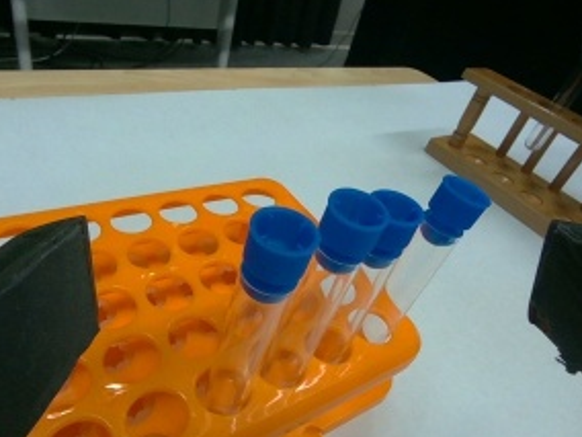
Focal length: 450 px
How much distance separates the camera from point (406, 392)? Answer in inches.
Depth: 8.6in.
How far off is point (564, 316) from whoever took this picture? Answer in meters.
Close to 0.079m.
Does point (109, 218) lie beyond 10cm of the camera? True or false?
true
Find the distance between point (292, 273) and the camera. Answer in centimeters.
The depth is 9.8cm.
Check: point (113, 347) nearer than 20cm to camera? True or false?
true
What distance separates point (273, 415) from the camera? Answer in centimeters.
Its depth is about 14.2cm.
